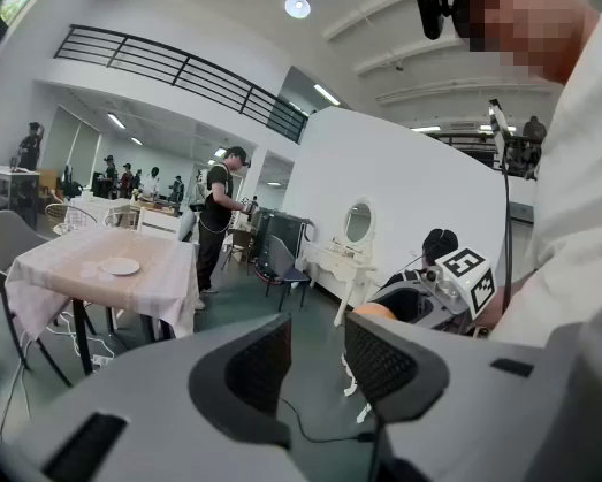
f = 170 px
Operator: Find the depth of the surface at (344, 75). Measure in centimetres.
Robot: 404 cm
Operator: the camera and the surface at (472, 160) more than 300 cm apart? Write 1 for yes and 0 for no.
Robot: 0
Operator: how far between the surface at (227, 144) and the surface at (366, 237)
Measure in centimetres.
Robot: 434 cm
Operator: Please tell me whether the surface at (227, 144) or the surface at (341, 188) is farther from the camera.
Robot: The surface at (227, 144)
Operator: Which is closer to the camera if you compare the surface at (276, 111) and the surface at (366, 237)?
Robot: The surface at (366, 237)
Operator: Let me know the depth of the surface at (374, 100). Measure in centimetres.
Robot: 495 cm
